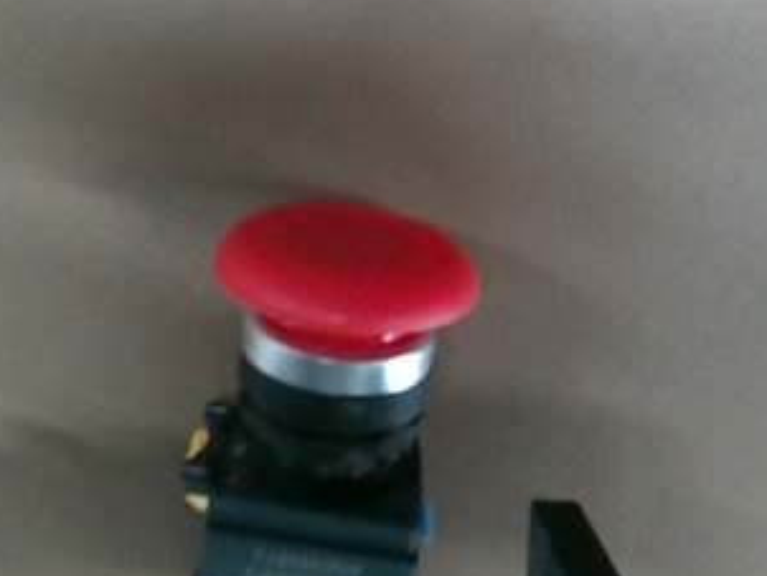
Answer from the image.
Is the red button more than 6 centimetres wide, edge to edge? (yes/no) No
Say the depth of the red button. About 13.8 centimetres
